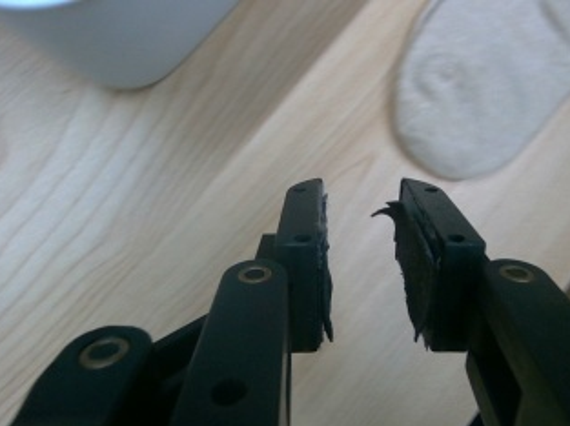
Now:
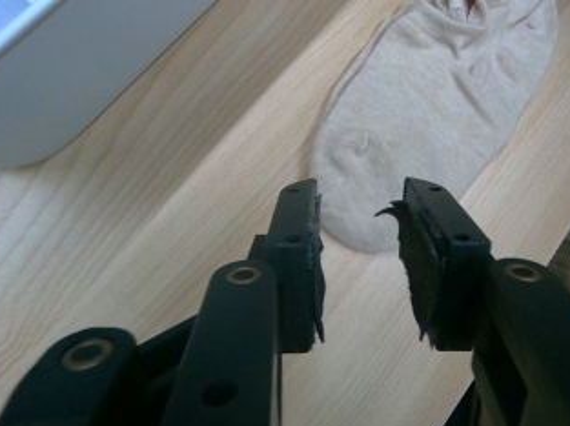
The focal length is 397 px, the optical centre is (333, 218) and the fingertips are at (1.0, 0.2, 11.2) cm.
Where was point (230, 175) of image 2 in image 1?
[318, 103]
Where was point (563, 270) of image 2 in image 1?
out of view
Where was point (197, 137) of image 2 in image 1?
[288, 65]
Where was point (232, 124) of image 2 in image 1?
[320, 53]
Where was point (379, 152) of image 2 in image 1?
[464, 78]
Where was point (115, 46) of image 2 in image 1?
out of view
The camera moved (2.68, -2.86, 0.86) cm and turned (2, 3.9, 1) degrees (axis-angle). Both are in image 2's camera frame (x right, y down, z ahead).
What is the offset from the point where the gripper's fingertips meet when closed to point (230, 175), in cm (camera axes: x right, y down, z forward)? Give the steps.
Match in image 1: (318, 103)
Lens distortion: small
With the camera's turn undone = (318, 103) rotated by (-2, -3.9, -1) degrees = (289, 118)
Parallax in x = 289 - 230 = 59 px
Pixels from centre = 289 - 333 = -44 px
Depth = (focal length × move right - pixels from centre × move ahead) / parallax = (397 × 2.68 - (-44) × 0.86) / 59 = (1063.96 - (-37.84)) / 59 = 1101.8 / 59 = 18.7 cm
Right of the camera = (x - centre x) × depth / focal length = (230 - 333) × 18.7 / 397 = -4.9 cm
Down from the camera = (y - centre y) × depth / focal length = (175 - 218) × 18.7 / 397 = -2.0 cm
From the fingertips = (right, down, depth) - fingertips = (-4.9, -2.0, 18.7) - (1.0, 0.2, 11.2) = (-5.9, -2.2, 7.5) cm
Would closing now pinch that exact spot? no
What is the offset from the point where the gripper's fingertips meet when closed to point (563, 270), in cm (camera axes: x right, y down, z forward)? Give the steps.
Match in image 1: out of view, so can't triangulate
Depth ≈ 25.7 cm
Right of the camera = (x - centre x) × depth / focal length = (563 - 333) × 25.7 / 397 = 14.9 cm
Down from the camera = (y - centre y) × depth / focal length = (270 - 218) × 25.7 / 397 = 3.4 cm
From the fingertips = (right, down, depth) - fingertips = (14.9, 3.4, 25.7) - (1.0, 0.2, 11.2) = (13.9, 3.2, 14.5) cm
Would closing now pinch that exact spot? no
